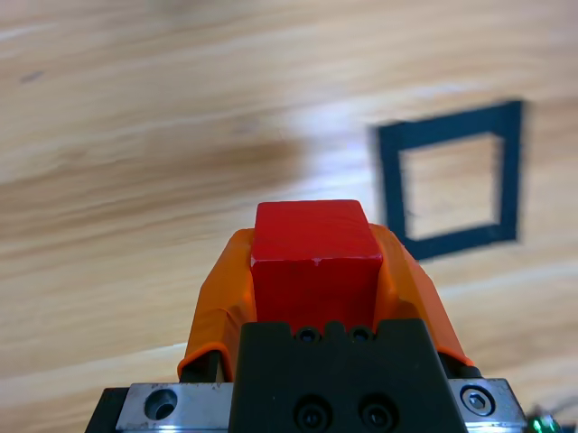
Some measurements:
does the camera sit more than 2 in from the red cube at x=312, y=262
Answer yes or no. Yes
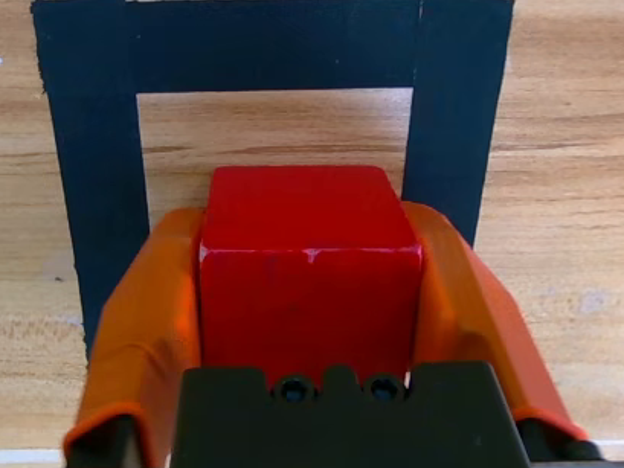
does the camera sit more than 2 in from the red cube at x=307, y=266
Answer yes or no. Yes
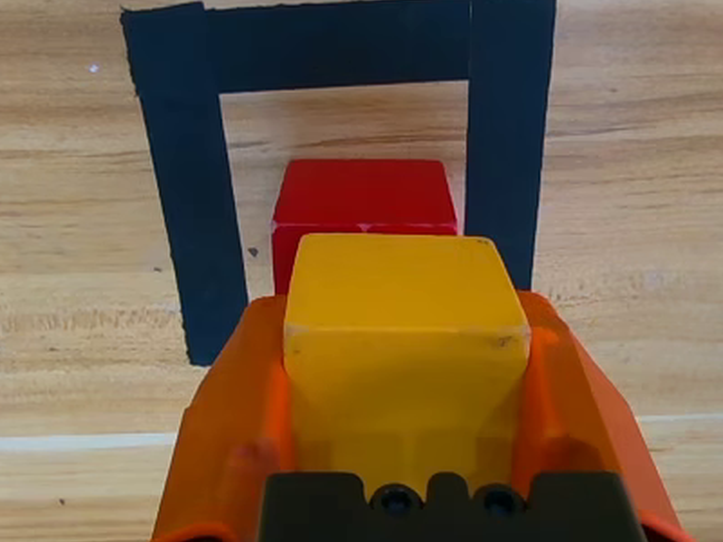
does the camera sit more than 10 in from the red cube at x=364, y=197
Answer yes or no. No
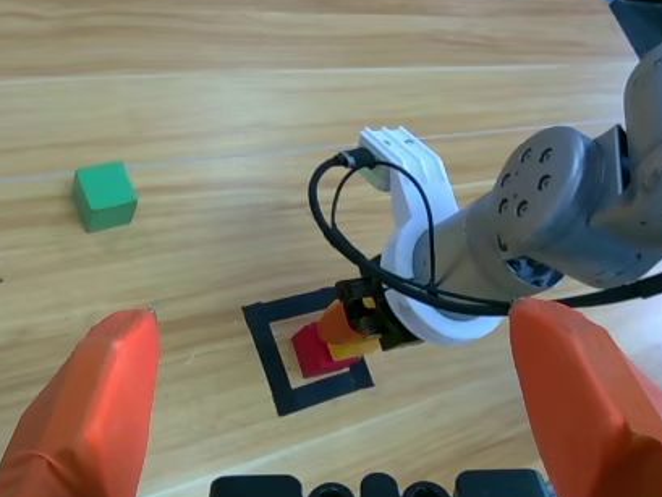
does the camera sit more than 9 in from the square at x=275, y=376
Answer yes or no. Yes
